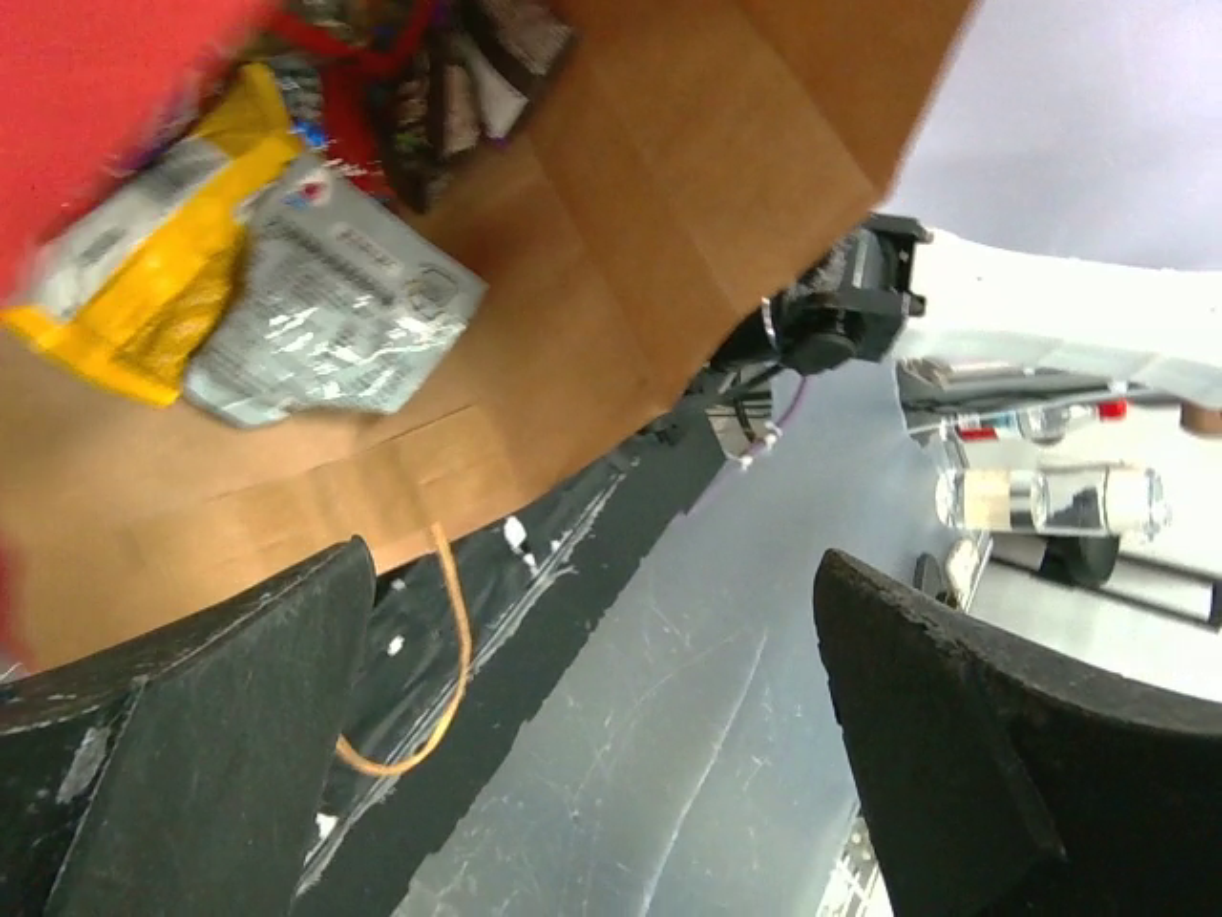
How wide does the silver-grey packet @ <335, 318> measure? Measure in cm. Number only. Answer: 7.6
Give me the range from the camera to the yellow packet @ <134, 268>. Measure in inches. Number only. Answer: 10.2
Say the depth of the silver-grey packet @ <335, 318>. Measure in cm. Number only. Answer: 29.0
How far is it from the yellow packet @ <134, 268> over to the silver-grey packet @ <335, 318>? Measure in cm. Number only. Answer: 6.8
